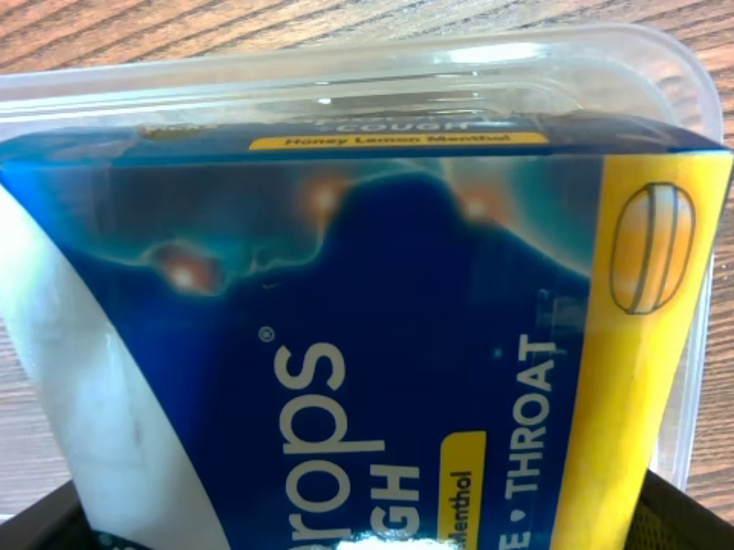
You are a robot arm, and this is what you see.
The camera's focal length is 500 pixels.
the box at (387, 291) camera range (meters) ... 0.053
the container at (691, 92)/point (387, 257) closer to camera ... point (387, 257)
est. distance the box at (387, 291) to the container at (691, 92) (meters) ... 0.168
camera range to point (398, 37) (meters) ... 0.169
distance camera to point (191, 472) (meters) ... 0.061
